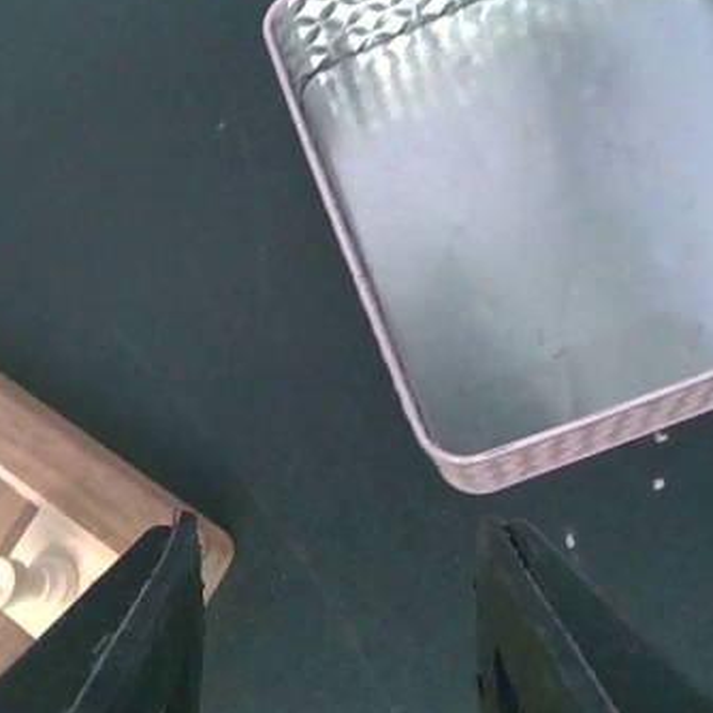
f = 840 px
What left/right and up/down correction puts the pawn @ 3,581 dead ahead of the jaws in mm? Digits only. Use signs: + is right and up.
(-89, -100)
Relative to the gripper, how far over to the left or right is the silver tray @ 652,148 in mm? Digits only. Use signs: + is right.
107
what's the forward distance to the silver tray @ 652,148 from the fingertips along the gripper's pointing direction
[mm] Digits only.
202
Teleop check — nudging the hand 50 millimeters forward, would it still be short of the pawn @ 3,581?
Yes
